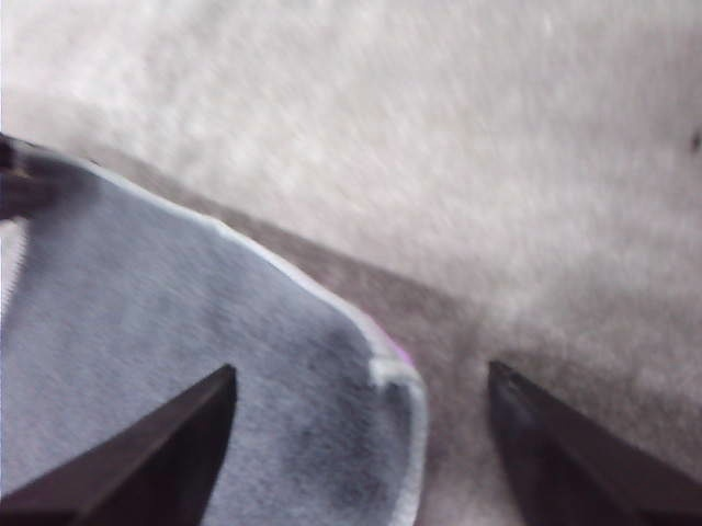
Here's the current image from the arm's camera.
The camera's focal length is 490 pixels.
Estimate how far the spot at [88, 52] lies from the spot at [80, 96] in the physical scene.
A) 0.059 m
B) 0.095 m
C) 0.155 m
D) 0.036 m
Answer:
D
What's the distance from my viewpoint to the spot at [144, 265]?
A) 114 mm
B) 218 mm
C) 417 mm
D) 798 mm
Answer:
B
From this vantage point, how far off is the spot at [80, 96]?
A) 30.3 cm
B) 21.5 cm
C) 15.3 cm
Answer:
A
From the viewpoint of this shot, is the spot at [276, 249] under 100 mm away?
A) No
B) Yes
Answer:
A
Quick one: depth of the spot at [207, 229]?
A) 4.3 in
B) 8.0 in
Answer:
B
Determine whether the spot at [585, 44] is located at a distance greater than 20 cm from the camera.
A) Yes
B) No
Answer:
B
